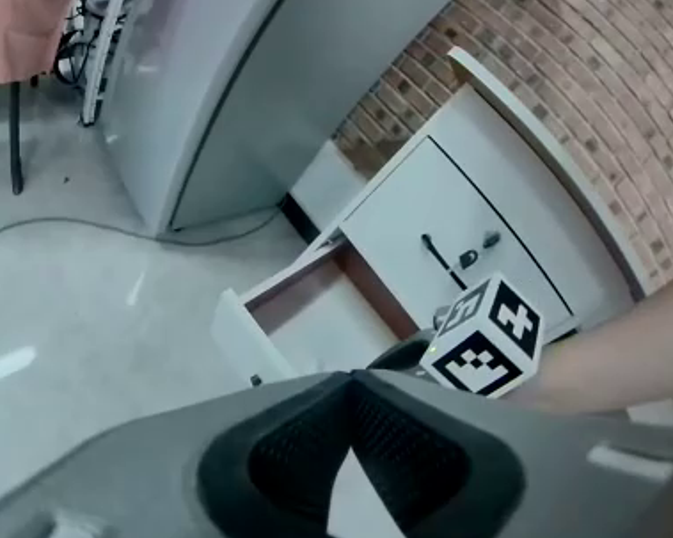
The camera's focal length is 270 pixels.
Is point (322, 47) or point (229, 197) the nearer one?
point (322, 47)
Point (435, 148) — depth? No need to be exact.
approximately 0.31 meters
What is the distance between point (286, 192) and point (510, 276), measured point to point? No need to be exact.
approximately 0.94 meters
